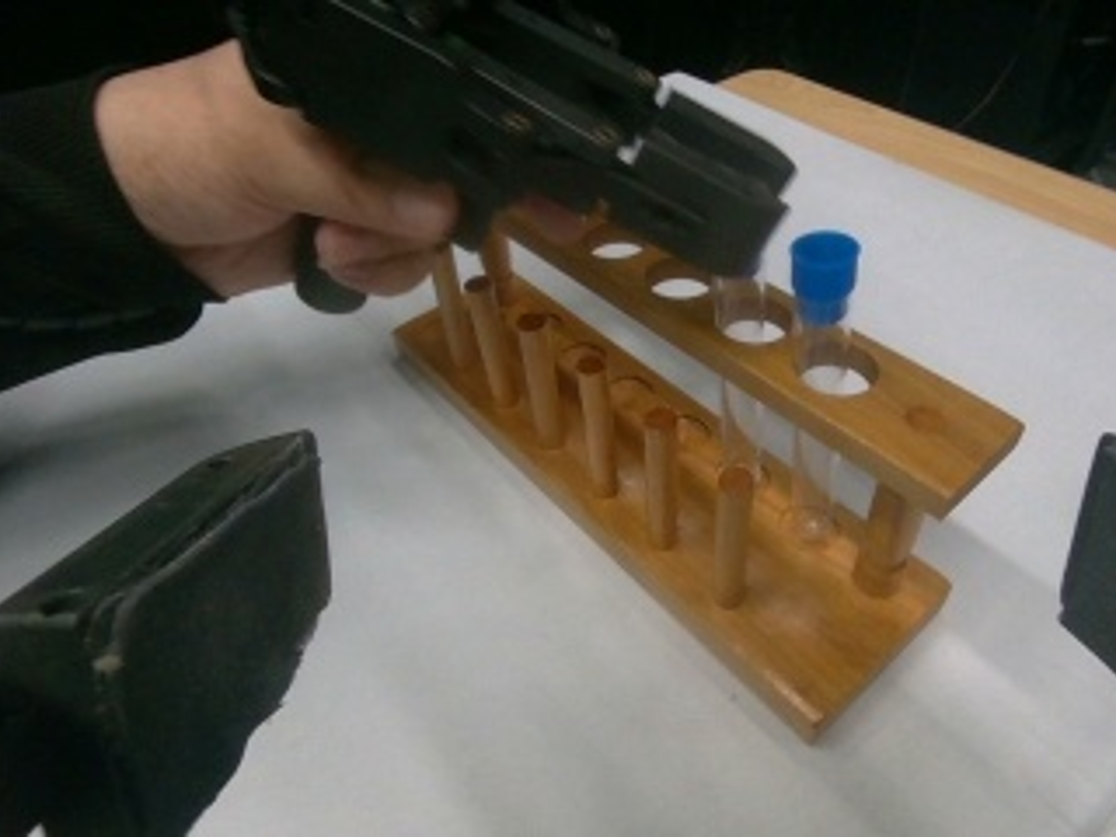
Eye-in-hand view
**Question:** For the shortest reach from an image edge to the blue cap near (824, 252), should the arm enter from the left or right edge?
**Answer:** right

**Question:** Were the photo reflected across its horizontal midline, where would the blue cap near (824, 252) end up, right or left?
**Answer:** right

